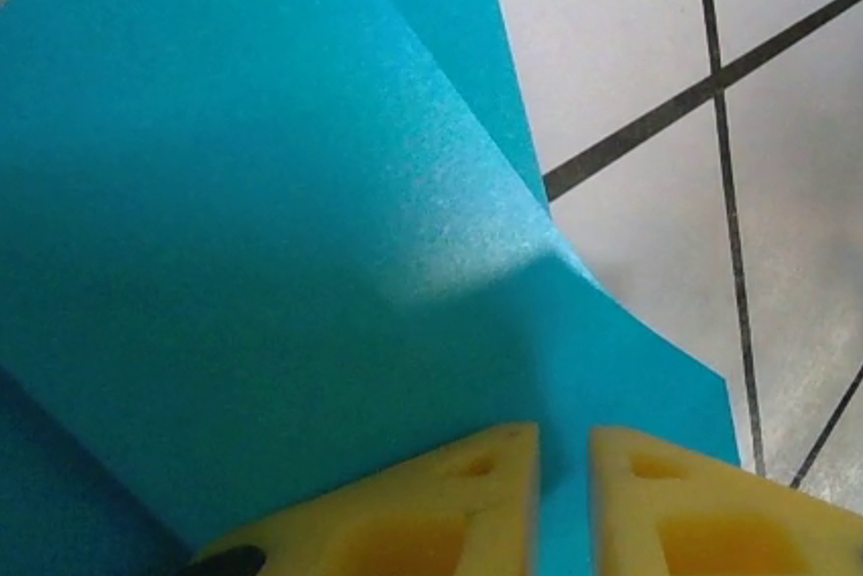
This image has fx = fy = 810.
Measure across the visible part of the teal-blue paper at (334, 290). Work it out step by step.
True span ≈ 4.3 cm
Edges: (120, 480), (497, 147)
Apparent span = √((497 − 120)² + (480 − 147)²) = 503 px
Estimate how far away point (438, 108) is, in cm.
7.6
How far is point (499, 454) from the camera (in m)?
0.081
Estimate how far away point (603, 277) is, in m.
0.118
